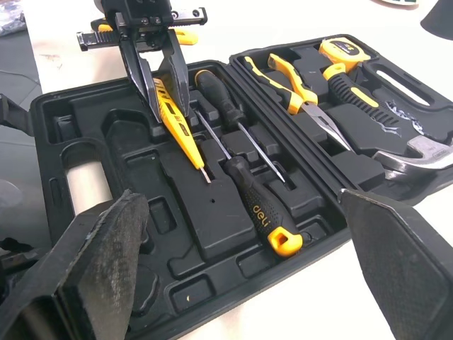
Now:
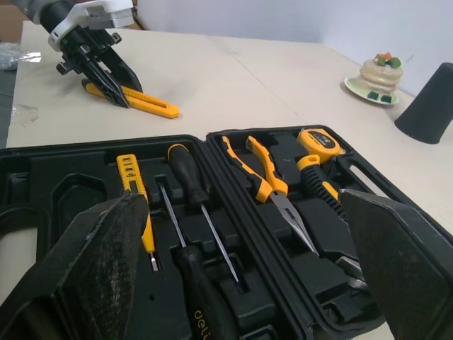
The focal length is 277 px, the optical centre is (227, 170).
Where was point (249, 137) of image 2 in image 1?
[271, 54]
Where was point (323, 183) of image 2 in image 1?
[352, 88]
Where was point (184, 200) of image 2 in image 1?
[221, 120]
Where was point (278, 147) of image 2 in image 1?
[302, 61]
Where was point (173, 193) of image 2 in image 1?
[209, 116]
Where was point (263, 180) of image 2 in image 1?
[293, 93]
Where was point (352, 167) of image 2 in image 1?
[378, 71]
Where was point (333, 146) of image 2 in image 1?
[357, 53]
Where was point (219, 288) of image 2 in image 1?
[269, 189]
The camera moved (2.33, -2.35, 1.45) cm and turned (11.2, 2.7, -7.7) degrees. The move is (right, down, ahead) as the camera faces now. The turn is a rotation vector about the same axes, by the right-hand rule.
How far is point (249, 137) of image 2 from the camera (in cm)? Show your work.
Match in image 1: (271, 54)
Lens distortion: small
Without the rotation = (271, 54) rotated by (-11.2, -2.7, 7.7) degrees = (266, 119)
Parallax in y = 119 - 137 = -18 px
Pixels from centre = 119 - 170 = -51 px
Depth = (focal length * move down - pixels from centre * move ahead) / parallax = (277 * (-2.35) - (-51) * 1.45) / (-18) = (-650.95 - (-73.95)) / (-18) = -577 / (-18) = 32.1 cm
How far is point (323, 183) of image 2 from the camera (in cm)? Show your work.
Match in image 1: (352, 88)
Lens distortion: small
Without the rotation = (352, 88) rotated by (-11.2, -2.7, 7.7) degrees = (339, 161)
Parallax in y = 161 - 183 = -22 px
Pixels from centre = 161 - 170 = -9 px
Depth = (focal length * move down - pixels from centre * move ahead) / parallax = (277 * (-2.35) - (-9) * 1.45) / (-22) = (-650.95 - (-13.05)) / (-22) = -637.9 / (-22) = 29.0 cm
